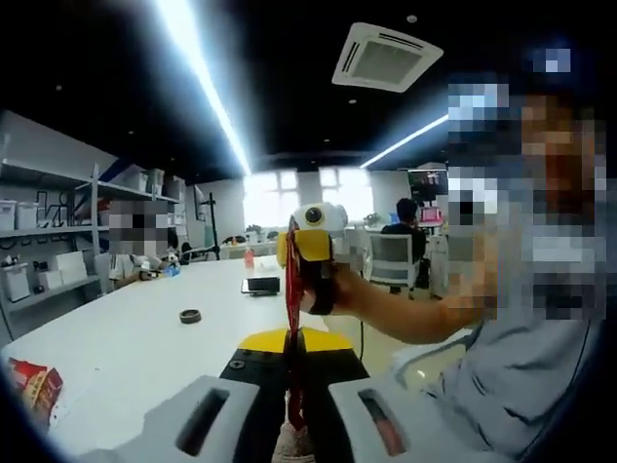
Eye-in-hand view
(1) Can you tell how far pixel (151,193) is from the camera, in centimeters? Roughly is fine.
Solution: approximately 271 centimeters
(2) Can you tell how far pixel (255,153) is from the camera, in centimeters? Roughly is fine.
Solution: approximately 402 centimeters
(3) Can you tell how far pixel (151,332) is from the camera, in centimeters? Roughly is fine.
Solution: approximately 45 centimeters
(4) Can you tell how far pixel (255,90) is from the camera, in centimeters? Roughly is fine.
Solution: approximately 203 centimeters
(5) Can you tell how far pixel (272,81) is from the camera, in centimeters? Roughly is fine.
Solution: approximately 191 centimeters
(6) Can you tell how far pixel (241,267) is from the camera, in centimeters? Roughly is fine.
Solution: approximately 143 centimeters
